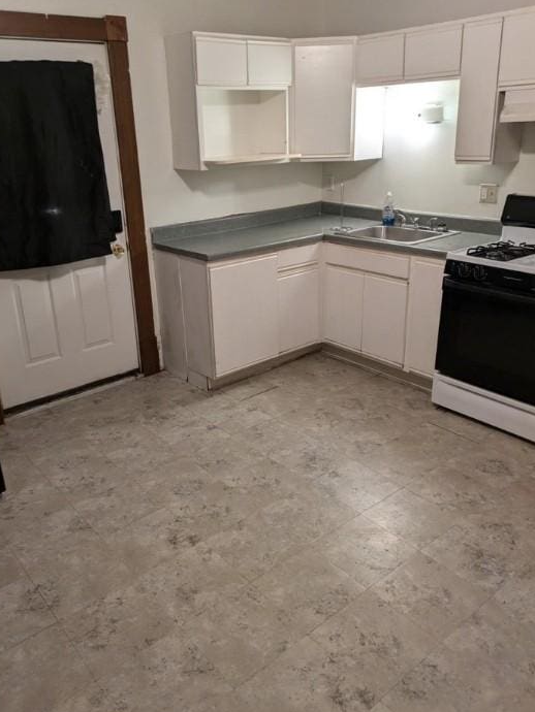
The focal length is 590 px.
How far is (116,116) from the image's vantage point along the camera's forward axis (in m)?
3.41

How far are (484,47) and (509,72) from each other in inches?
7.9

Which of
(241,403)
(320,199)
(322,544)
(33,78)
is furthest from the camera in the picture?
(320,199)

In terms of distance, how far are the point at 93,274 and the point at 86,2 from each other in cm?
151

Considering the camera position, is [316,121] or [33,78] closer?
[33,78]

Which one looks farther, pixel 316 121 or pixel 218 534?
pixel 316 121

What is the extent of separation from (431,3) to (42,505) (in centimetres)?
362

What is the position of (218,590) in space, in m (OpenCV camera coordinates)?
(-0.18, 0.86, 2.16)

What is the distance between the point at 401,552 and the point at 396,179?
8.90 feet

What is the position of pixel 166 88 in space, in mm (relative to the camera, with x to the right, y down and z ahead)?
(-627, -1668, 3599)

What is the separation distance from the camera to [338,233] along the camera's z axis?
389cm

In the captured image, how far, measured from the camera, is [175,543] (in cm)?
241

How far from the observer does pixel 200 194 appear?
12.9 feet

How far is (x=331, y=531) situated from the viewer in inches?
96.7

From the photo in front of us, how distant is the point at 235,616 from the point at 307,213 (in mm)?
3298

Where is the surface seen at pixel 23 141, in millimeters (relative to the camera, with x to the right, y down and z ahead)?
(-1292, -1133, 3050)

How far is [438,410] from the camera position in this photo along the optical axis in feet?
11.3

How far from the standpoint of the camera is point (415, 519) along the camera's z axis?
2.52m

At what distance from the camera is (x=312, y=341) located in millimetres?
4162

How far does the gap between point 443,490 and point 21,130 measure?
9.14ft

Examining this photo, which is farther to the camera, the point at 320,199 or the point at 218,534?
the point at 320,199

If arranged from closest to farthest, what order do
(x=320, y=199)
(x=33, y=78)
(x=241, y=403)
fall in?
(x=33, y=78) → (x=241, y=403) → (x=320, y=199)

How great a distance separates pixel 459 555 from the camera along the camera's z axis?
2.31 metres
